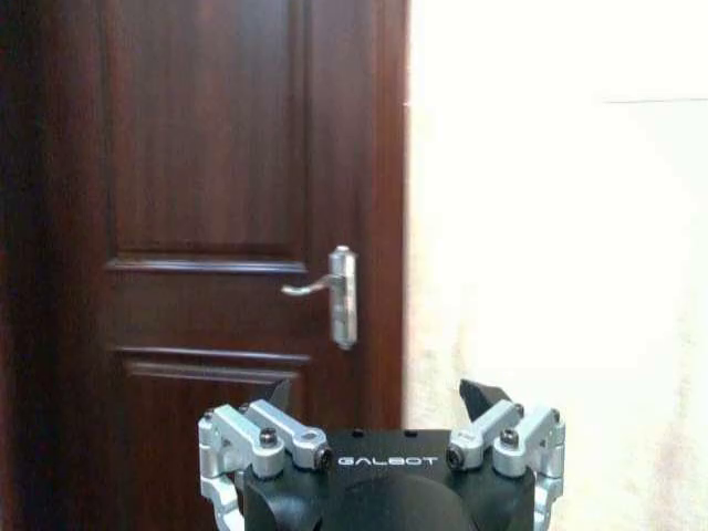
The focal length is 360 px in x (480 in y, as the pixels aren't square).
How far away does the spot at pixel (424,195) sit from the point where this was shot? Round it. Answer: ~22 inches
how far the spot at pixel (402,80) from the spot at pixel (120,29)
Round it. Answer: ~23 inches
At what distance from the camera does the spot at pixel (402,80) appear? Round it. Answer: ~21 inches
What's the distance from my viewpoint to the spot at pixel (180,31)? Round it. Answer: ~28 inches
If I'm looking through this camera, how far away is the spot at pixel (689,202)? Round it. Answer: ~20 inches
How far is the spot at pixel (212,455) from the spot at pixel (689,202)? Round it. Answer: ~25 inches
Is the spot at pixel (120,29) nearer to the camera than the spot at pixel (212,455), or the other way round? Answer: the spot at pixel (212,455)
